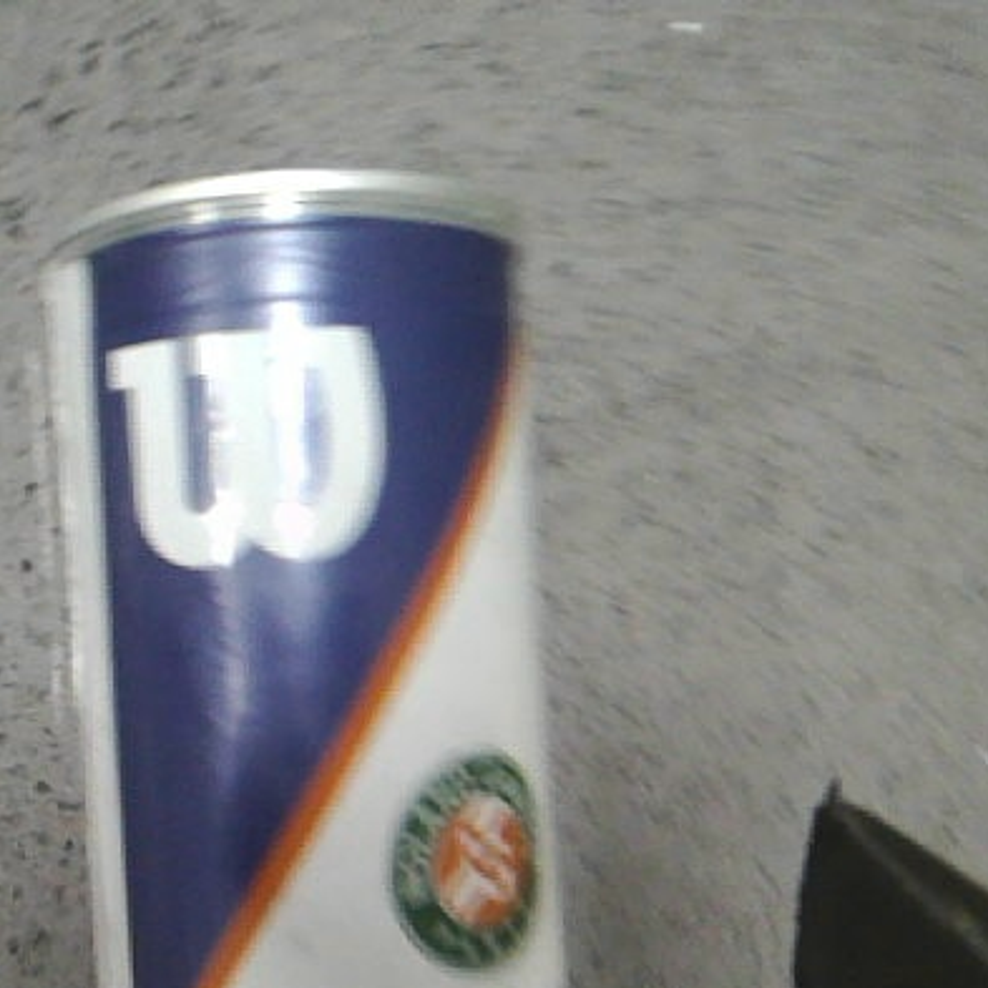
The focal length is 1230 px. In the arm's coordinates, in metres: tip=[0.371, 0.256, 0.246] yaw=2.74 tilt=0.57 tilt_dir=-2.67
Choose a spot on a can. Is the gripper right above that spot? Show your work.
Can: at (290, 403)
Where the gripper would land: (249, 851)
Gap right in the image ≈ 0.004 m
Gap up in the image ≈ 0.056 m
Image right, in the arm's axes = (cos(yaw), sin(yaw)) = (cos(2.74), sin(2.74)) = (-0.920, 0.391)
Image up, in the arm's axes = (-sin(yaw), cos(yaw)) = (-0.391, -0.920)
Move = gap right × image right + gap up × image up = 0.004 × (-0.920, 0.391) + 0.056 × (-0.391, -0.920) = (-0.026, -0.050) m
New position = tip + move = (0.371, 0.256) + (-0.026, -0.050) = (0.345, 0.206) m
Distance to move = √((-0.026)² + (-0.050)²) = 0.056 m
Lined up (within 0.02 m)? 0.056 ≥ 0.02, so no
